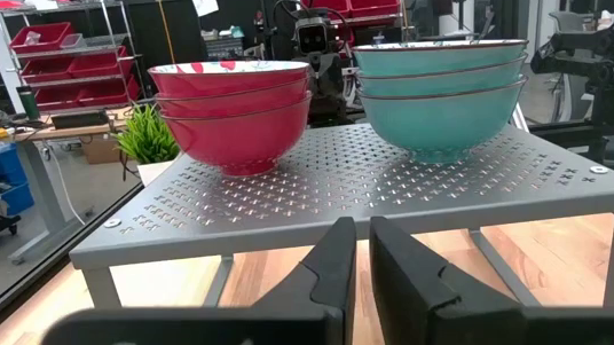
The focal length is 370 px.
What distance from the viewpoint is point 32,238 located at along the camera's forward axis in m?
2.778

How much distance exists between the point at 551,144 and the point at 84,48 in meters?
5.094

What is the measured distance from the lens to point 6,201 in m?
3.090

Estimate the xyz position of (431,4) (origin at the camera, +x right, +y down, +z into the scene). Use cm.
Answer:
(122.0, -165.2, 354.9)

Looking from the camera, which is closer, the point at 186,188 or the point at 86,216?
the point at 186,188

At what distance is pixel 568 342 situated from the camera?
0.033 metres

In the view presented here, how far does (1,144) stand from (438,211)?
3.817 m

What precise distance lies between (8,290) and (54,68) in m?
4.984

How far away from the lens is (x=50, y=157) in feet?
9.005

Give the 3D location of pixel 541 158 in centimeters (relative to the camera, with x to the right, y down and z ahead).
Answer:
(16.4, -1.0, 24.8)

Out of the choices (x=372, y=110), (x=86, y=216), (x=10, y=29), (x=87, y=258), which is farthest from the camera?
(x=10, y=29)

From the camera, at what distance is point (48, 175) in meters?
2.687

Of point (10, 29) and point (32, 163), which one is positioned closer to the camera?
point (32, 163)

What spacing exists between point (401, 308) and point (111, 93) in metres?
5.130

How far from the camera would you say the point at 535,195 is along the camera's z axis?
19.9 cm

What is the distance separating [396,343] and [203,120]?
7.92 inches

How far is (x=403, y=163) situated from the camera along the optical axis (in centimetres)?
27.6

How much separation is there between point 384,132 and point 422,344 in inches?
8.18

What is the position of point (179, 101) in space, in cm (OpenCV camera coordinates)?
(-8.2, -4.6, 24.6)

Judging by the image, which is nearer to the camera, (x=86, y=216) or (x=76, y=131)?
(x=76, y=131)

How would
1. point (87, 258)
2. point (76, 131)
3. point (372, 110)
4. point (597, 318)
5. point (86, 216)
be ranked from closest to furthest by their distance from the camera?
point (597, 318), point (87, 258), point (372, 110), point (76, 131), point (86, 216)

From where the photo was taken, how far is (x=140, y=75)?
4.621 m

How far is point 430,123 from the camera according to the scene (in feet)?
0.754
